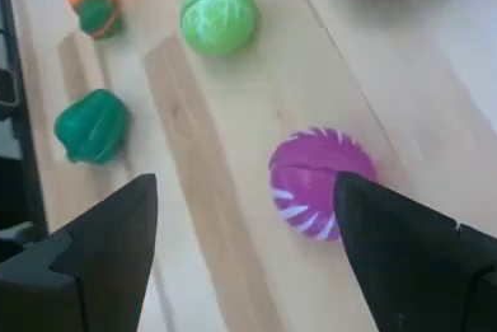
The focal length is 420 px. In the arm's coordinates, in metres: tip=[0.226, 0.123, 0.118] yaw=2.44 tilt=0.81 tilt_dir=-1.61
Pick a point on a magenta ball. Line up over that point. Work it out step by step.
Magenta ball: pixel (320, 152)
Where the gripper would land: (363, 203)
Offset right in the image ≈ -0.008 m
Offset up in the image ≈ 0.022 m
Image right, in the arm's axes = (cos(yaw), sin(yaw)) = (cos(2.44), sin(2.44)) = (-0.764, 0.645)
Image up, in the arm's axes = (-sin(yaw), cos(yaw)) = (-0.645, -0.764)
Move = offset right × image right + offset up × image up = -0.008 × (-0.764, 0.645) + 0.022 × (-0.645, -0.764) = (-0.008, -0.022) m
Goal = tip + move = (0.226, 0.123) + (-0.008, -0.022) = (0.218, 0.101) m
Length of the move = √((-0.008)² + (-0.022)²) = 0.023 m
Lined up to begin with (within 0.02 m)? 0.023 ≥ 0.02, so no
